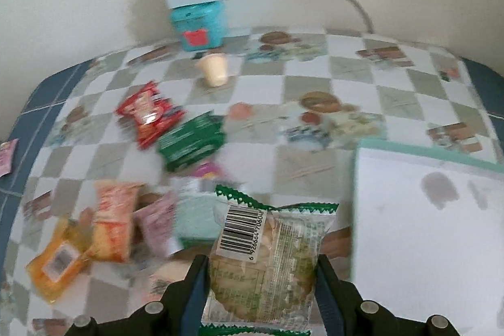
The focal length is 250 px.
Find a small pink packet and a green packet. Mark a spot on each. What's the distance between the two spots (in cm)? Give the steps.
Small pink packet: pixel (155, 219), depth ≈ 21.8 cm
Green packet: pixel (265, 252), depth ≈ 10.2 cm
Difference across the image ≈ 10.0 cm
Depth difference = 21.8 − 10.2 = 11.6 cm
Straight-line distance = √(difference across the image² + depth difference²) = √(10.0² + 11.6²) = 15.3 cm
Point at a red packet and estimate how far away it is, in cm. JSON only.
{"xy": [155, 115], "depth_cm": 28.7}
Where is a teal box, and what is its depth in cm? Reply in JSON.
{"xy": [200, 26], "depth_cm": 32.3}
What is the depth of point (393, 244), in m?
0.21
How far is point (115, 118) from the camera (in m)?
0.33
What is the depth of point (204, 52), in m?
0.37
